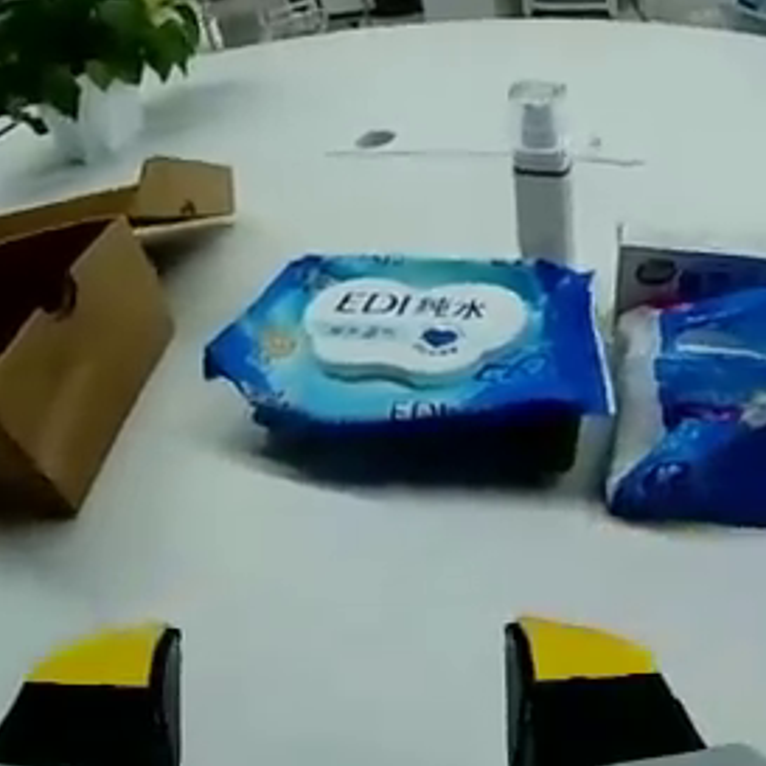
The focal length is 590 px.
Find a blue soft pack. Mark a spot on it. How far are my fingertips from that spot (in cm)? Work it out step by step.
Where the fingertips would meet: pixel (388, 613), depth ≈ 12.8 cm
Blue soft pack: pixel (357, 340), depth ≈ 27.7 cm
Forward = object depth - fingertip depth = 27.7 - 12.8 = 14.9 cm
Right of the fingertips ≈ -0.3 cm
Down from the fingertips ≈ -7.0 cm
Distance = √(forward² + right² + down²) = √(14.9² + (-0.3)² + (-7.0)²) = 16.5 cm
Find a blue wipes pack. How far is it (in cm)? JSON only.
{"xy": [764, 402], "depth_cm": 18.0}
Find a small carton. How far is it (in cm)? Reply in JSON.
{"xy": [4, 436], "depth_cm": 25.0}
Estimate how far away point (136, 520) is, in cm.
27.9
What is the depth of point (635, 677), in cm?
7.6
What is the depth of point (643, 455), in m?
0.208
